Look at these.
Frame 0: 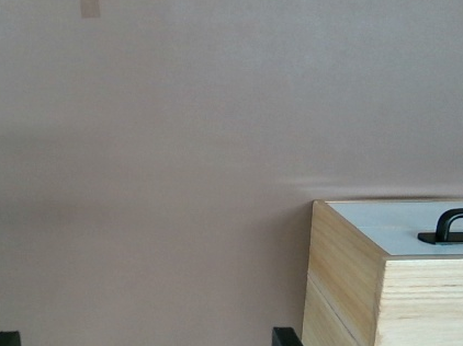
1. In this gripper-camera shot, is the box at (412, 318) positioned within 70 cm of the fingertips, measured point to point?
Yes
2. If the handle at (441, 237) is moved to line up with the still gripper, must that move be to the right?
No
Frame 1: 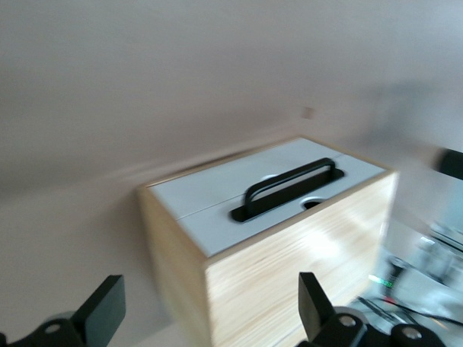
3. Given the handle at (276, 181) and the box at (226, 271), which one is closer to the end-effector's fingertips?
The box
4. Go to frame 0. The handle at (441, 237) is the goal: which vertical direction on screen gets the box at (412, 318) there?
Up
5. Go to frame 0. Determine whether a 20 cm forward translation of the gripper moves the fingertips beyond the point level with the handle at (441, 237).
No
